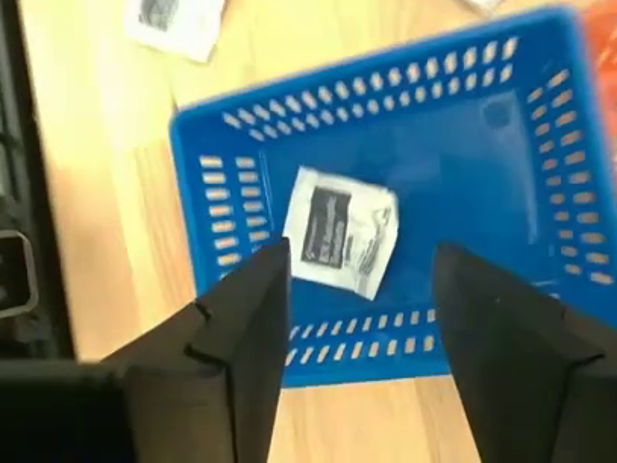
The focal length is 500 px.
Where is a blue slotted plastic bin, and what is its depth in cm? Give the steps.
Location: (561, 205)
Endpoints: (365, 58), (440, 374)
Apparent size = √((440 - 365)² + (374 - 58)²) = 325 px
Real size ≈ 11.2 cm
Depth = focal length × real size / apparent size = 500 × 11.2 / 325 = 17.2 cm
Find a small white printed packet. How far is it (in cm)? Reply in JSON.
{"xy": [344, 229], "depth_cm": 22.6}
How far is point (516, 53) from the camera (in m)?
0.18
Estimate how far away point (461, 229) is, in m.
0.22
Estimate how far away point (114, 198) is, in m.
0.27
